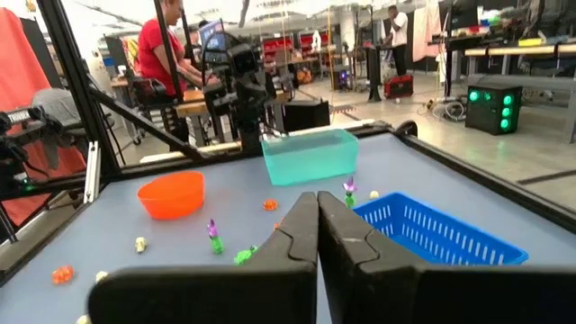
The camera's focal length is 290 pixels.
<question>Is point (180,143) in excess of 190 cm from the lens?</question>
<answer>No.</answer>
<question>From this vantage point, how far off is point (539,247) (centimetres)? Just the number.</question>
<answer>32.5</answer>
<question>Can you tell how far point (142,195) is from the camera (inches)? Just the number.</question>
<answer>20.6</answer>
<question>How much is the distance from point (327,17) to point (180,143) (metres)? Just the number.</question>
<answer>3.682</answer>
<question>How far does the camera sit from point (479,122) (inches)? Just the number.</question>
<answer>110.3</answer>
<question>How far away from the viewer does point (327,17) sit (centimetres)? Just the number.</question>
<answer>385.1</answer>
